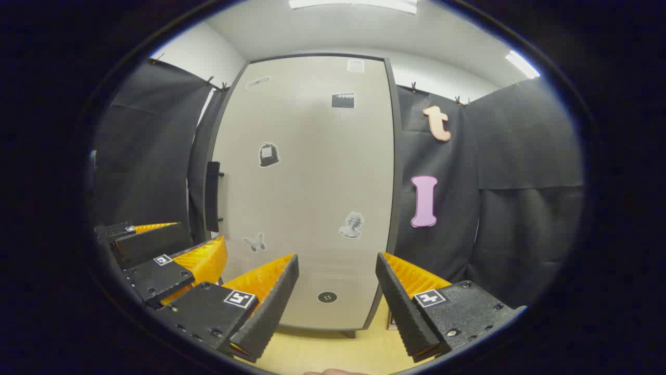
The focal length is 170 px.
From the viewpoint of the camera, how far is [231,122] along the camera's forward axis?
30.0 centimetres

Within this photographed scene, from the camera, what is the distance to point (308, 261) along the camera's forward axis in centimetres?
30.6

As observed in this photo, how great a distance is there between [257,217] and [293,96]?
30.7 centimetres

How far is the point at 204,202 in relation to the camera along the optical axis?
0.264m

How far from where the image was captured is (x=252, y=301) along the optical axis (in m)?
0.062

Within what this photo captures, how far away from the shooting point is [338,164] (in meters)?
0.303

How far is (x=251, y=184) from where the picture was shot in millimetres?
305

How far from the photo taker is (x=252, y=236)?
30.6cm

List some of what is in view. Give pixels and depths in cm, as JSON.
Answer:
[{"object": "tall beige cabinet door", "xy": [307, 187], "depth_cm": 30.5}, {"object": "black vertical bar handle", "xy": [213, 196], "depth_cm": 26.6}]

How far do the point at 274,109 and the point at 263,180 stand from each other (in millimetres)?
177

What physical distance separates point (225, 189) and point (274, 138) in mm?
162

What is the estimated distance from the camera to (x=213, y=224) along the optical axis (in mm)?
266

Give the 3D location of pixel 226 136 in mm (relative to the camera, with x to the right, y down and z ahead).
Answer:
(-245, -143, 300)

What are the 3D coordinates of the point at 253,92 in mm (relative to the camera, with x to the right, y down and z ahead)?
(-198, -276, 301)

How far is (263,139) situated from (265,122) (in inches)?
1.86
